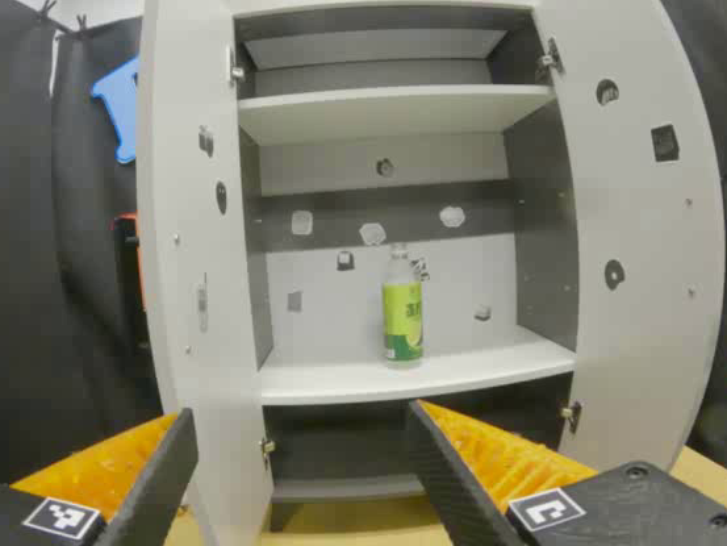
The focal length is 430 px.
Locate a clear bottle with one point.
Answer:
[401,307]

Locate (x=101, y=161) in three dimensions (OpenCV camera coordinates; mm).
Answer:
(-668, -314, 878)

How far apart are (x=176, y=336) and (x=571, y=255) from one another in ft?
1.739

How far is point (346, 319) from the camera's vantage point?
773 mm

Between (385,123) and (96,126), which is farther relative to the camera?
(96,126)

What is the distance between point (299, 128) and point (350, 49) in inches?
8.11

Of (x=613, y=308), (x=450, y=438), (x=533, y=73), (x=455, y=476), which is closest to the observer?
(x=455, y=476)

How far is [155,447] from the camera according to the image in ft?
0.382

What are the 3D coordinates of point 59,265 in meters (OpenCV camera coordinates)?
(-0.697, 0.001, 0.780)

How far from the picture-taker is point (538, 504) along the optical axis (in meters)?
0.078

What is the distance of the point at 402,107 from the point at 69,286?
84.6cm

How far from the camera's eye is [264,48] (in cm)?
58.8

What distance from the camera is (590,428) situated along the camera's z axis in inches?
18.87

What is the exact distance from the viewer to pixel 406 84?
734 millimetres

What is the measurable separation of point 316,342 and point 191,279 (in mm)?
498

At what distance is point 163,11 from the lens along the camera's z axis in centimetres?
22.9

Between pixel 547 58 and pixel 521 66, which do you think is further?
pixel 521 66

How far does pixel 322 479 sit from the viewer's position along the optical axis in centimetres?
57.8
